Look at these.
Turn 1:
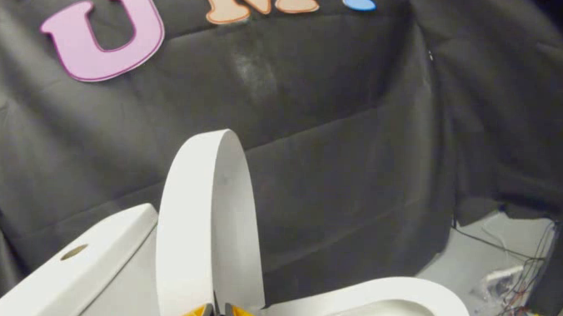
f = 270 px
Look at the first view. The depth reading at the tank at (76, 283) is 183mm.
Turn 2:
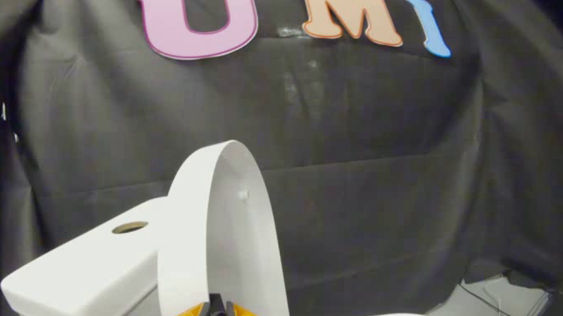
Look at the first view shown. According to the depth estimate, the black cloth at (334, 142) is 753mm from the camera.
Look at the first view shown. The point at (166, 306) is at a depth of 112mm.
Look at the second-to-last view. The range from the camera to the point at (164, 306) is 112mm.
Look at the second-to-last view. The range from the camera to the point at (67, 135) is 483mm.
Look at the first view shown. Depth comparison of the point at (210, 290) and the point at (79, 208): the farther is the point at (79, 208).
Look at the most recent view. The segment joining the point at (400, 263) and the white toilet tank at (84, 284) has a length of 897mm.
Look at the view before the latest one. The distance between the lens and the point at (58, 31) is 435mm.
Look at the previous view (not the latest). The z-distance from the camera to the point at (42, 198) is 448mm.
